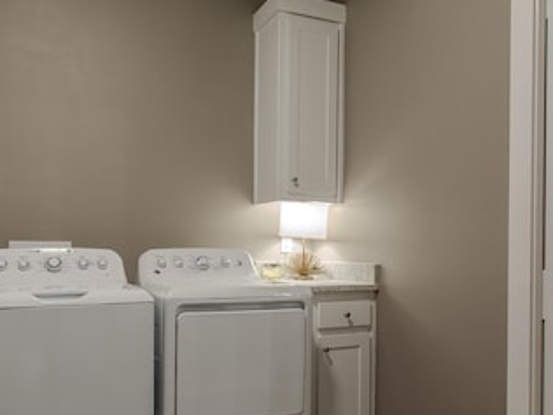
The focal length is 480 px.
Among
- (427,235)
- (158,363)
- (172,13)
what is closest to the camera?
(158,363)

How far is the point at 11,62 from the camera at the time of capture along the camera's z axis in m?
2.38

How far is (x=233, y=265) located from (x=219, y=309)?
1.72 ft

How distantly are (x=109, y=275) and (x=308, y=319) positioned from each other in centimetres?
93

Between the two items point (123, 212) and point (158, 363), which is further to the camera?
point (123, 212)

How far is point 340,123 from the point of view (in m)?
2.91

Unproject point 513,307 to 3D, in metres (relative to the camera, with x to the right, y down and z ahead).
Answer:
(0.87, 0.38, 1.82)

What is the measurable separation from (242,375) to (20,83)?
5.91ft

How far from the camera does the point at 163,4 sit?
2.79m

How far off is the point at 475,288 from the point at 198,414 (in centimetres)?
123

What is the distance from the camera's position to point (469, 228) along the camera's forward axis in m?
2.05

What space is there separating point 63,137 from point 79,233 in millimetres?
503

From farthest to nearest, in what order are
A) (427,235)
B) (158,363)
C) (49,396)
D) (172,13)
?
(172,13)
(427,235)
(158,363)
(49,396)

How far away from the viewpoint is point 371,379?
252cm

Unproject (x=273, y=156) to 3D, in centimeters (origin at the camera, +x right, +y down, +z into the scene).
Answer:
(-3, -27, 279)

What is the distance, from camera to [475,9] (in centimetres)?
211

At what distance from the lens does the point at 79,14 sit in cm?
256

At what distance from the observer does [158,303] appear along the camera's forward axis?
1945 millimetres

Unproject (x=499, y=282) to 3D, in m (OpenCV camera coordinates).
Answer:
(0.85, 0.30, 1.90)

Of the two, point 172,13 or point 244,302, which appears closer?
point 244,302

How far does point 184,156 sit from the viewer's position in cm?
277

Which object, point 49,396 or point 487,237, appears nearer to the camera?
point 49,396

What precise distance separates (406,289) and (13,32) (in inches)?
91.2
